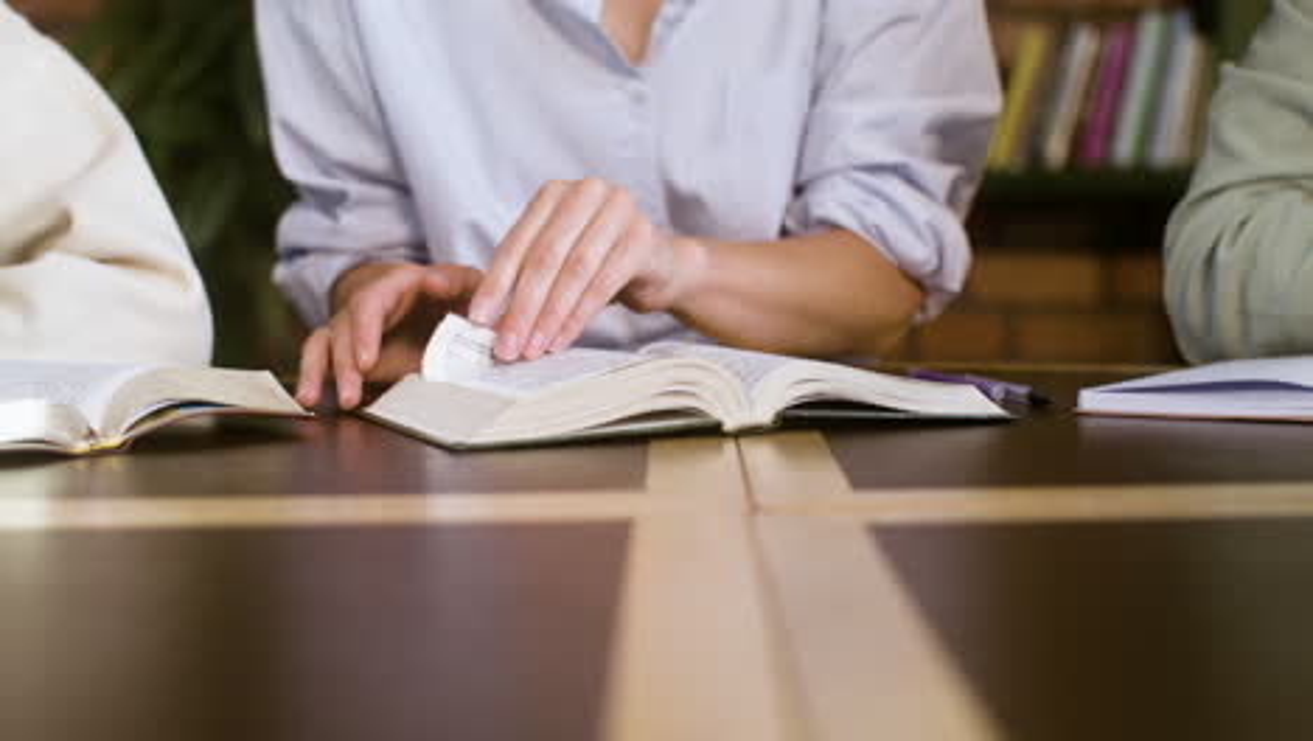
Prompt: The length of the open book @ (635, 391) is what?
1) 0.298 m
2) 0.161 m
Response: 1) 0.298 m

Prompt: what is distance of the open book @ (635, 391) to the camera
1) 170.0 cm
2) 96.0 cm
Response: 2) 96.0 cm

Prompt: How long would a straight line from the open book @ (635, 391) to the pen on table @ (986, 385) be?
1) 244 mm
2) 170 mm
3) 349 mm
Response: 1) 244 mm

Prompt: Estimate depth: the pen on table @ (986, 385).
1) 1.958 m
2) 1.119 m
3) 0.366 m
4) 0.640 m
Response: 2) 1.119 m

